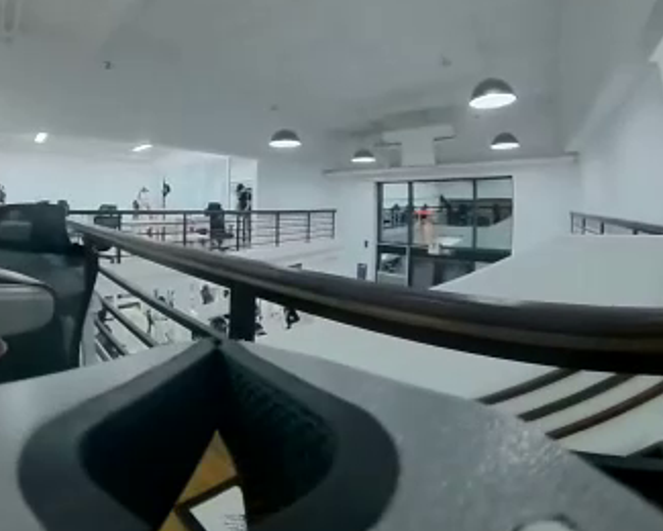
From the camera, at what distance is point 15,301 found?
0.379 feet

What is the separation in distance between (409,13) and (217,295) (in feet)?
15.904

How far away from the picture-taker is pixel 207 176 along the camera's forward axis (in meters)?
4.917

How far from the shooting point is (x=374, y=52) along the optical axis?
12.149 ft

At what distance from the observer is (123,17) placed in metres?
2.223

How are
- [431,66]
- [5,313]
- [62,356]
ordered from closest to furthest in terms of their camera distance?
[5,313] → [62,356] → [431,66]

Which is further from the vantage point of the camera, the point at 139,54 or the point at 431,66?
the point at 431,66

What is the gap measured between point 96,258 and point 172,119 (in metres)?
3.893

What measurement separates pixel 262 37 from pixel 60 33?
8.837ft

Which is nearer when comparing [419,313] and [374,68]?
[419,313]

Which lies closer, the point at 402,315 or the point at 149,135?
the point at 402,315

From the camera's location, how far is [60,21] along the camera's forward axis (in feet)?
6.121

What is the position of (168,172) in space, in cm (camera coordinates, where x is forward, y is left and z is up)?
(439.5, 262.5, 148.5)

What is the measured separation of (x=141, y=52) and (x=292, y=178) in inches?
141.24

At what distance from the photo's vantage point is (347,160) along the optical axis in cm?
662.5

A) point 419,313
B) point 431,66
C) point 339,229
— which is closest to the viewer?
point 419,313

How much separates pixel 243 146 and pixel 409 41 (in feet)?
9.925

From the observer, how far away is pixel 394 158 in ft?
20.775

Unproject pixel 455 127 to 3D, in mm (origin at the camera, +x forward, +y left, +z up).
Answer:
(5488, -2405, 2366)

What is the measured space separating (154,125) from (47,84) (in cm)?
161.0

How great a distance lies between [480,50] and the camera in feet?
11.993

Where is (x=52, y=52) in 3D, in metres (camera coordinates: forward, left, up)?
(2.106, 3.275, 2.564)

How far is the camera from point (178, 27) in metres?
2.679
